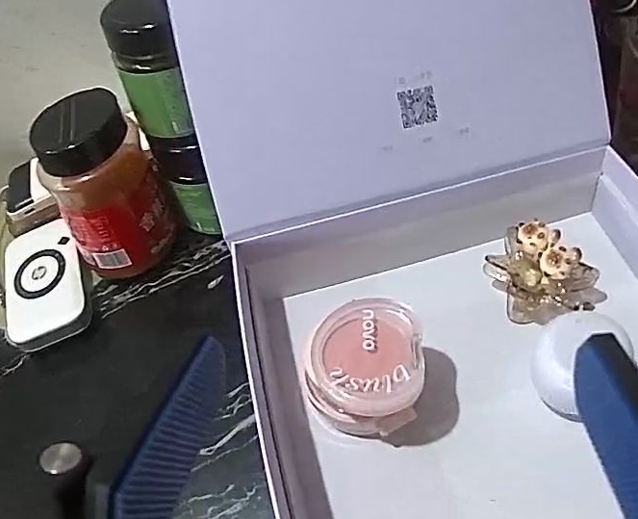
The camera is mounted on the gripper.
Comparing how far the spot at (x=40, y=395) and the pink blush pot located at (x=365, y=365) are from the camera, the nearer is the pink blush pot located at (x=365, y=365).
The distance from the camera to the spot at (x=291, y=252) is 32 centimetres.
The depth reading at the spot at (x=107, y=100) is 32 centimetres.
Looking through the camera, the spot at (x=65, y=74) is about 41 centimetres away.
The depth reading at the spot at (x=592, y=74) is 29 centimetres.
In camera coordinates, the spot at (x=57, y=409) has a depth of 33 centimetres.
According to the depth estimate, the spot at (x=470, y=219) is 33 centimetres from the camera.
